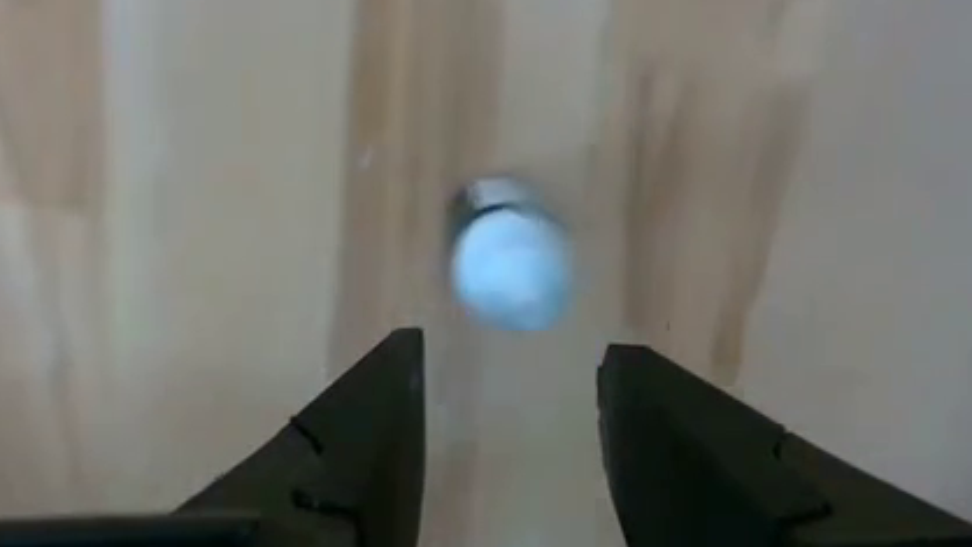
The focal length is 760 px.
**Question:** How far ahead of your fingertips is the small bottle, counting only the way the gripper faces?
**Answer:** About 1.2 inches, forward only.

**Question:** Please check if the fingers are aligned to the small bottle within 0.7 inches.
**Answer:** Yep.

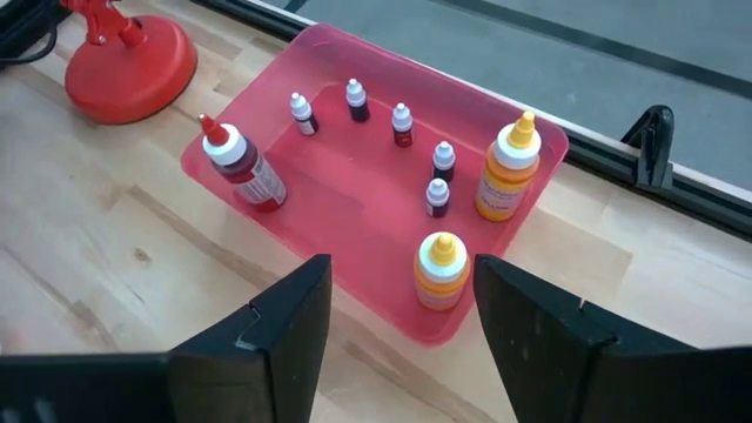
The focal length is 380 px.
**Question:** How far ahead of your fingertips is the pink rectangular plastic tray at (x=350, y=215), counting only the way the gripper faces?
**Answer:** About 8.8 inches, forward only.

